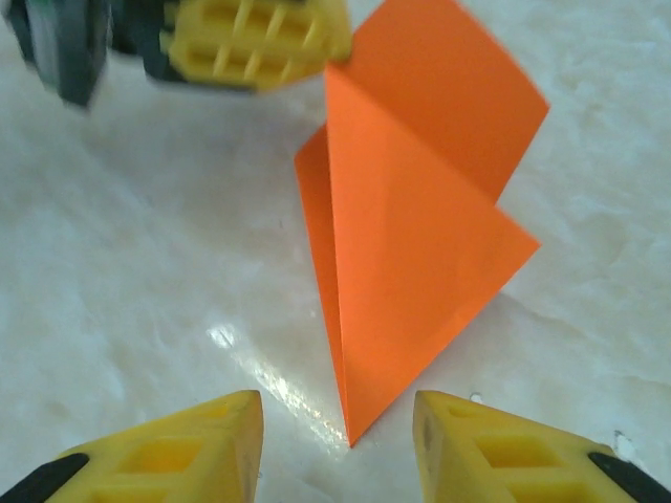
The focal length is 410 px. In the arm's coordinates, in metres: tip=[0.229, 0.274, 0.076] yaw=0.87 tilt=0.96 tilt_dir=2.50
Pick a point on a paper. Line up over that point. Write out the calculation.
Paper: at (436, 115)
Where the gripper would land: (349, 437)
Gap right in the image ~ 0.039 m
Gap up in the image ~ 0.117 m
Image right, in the arm's axes = (cos(yaw), sin(yaw)) = (cos(0.87), sin(0.87)) = (0.645, 0.764)
Image up, in the arm's axes = (-sin(yaw), cos(yaw)) = (-0.764, 0.645)
Move = gap right * image right + gap up * image up = 0.039 * (0.645, 0.764) + 0.117 * (-0.764, 0.645) = (-0.064, 0.105) m
New position = tip + move = (0.229, 0.274) + (-0.064, 0.105) = (0.165, 0.379) m
Length of the move = sqrt((-0.064)**2 + 0.105**2) = 0.123 m
Lined up before the move (within 0.02 m)? 0.123 >= 0.02, so no
